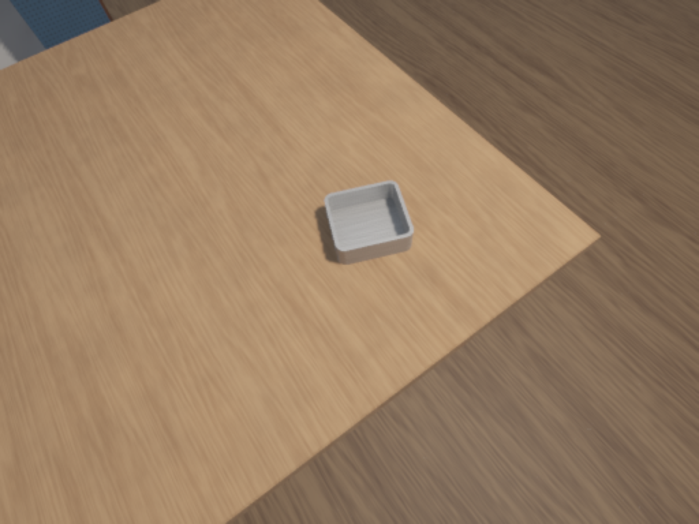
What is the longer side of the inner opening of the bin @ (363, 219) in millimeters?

Approx. 77 mm

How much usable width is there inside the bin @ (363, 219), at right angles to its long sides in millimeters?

Approx. 68 mm

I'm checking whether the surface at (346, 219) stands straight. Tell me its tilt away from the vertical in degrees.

Approx. 90 deg

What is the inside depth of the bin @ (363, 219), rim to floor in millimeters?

Approx. 27 mm

